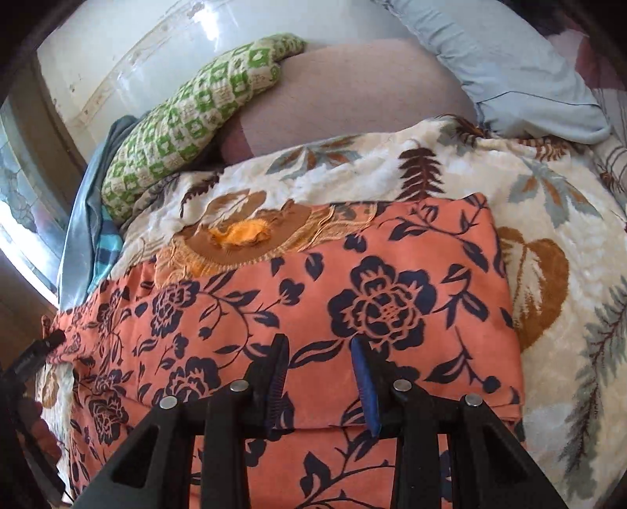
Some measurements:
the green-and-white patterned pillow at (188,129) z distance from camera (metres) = 0.344
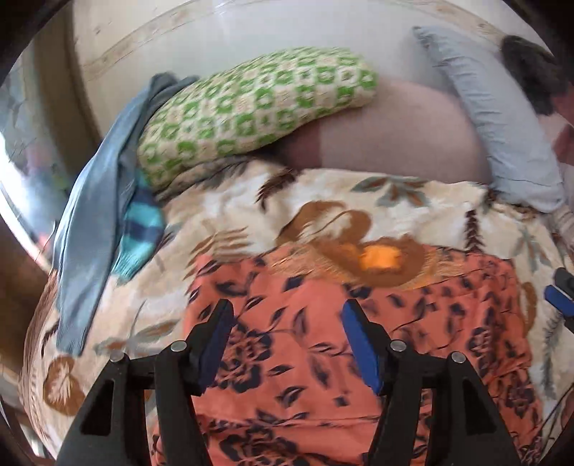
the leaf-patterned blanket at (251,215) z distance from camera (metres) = 0.349
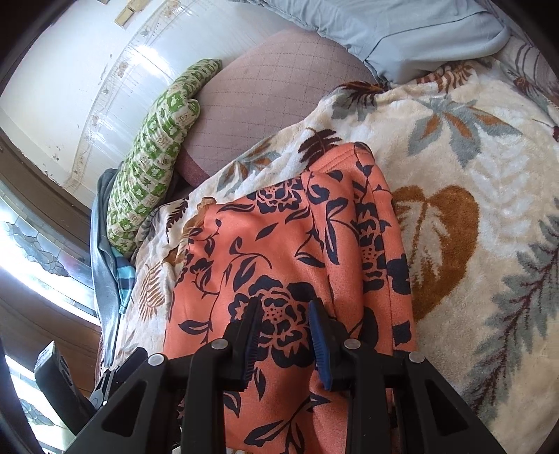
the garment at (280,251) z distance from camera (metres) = 0.159
